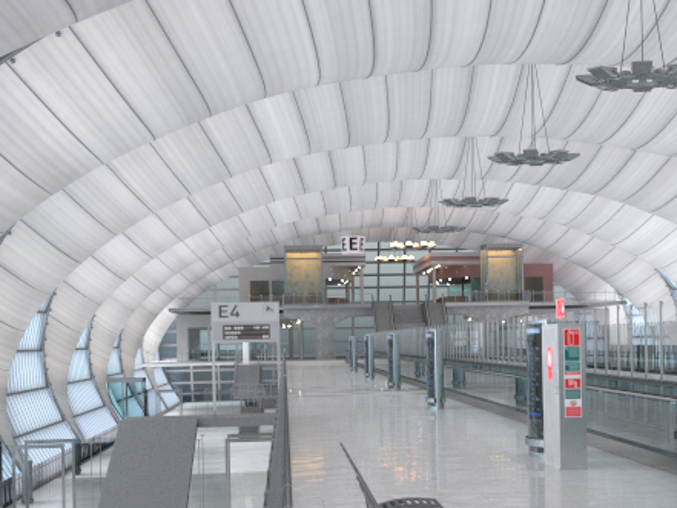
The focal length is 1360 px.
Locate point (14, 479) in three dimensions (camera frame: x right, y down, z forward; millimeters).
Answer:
(-11768, 8286, 50911)

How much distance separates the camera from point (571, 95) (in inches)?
2494

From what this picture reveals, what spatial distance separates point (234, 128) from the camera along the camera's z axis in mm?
62579

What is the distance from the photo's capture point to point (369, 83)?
6158 cm

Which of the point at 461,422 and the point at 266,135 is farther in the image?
the point at 266,135

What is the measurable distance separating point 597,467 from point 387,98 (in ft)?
154

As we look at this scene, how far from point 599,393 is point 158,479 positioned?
36.4 feet

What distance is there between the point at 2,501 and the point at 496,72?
92.1 feet

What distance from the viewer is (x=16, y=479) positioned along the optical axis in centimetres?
5345

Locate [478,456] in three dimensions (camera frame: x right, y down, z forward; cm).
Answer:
(194, 283, 1878)

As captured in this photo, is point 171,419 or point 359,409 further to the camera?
point 359,409

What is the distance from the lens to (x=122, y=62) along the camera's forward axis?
43.6 metres

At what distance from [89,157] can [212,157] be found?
1668 centimetres

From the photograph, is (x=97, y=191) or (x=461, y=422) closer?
(x=461, y=422)

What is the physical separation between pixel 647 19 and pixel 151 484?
26.6 meters

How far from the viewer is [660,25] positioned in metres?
46.5

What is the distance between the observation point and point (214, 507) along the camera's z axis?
168 ft

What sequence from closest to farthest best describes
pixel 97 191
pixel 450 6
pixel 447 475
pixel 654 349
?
pixel 447 475 < pixel 654 349 < pixel 450 6 < pixel 97 191

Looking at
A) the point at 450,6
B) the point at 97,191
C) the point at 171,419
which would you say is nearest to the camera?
the point at 171,419

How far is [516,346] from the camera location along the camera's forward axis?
36.1 meters

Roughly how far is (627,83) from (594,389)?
74.0ft

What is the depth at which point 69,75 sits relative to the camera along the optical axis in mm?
43315

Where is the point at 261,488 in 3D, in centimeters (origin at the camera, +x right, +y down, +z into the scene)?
(-346, 1065, 6187)
